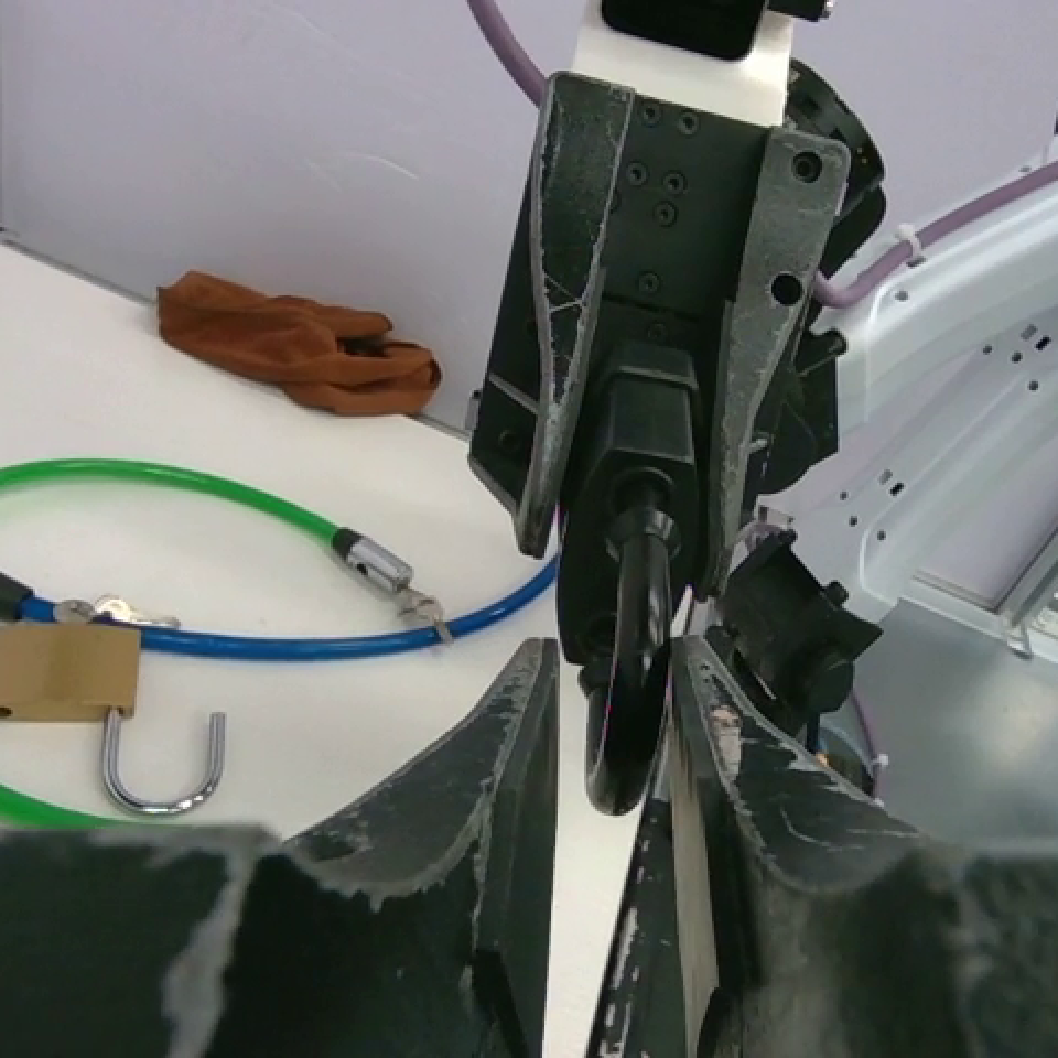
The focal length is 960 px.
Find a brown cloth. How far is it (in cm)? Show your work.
Position in the image: (298, 342)
Edges: (160, 317), (437, 381)
Size in the image = sqrt((437 - 160)^2 + (381 - 317)^2) = 284 px
Physical size ≈ 22.4 cm
Distance = focal length * physical size / size in the image = 960 * 22.4 / 284 = 75.7 cm
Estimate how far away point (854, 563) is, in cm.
52.1
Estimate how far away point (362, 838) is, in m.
0.073
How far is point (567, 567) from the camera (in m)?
0.192
